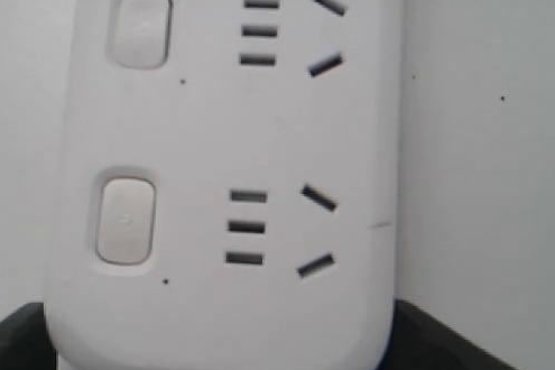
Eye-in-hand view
Suppose the photo fades out column by column, beginning on the right. Is the switch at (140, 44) gone before the middle of the picture?
no
Would the switch survive a crop that discards the left half of the image?
no
A curtain is lowered over the photo from its top edge. Which of the power strip or the switch gets covered first?
the switch
Measuring in pixels up from the bottom edge of the photo, is the switch at a lesser height than the power strip?
no
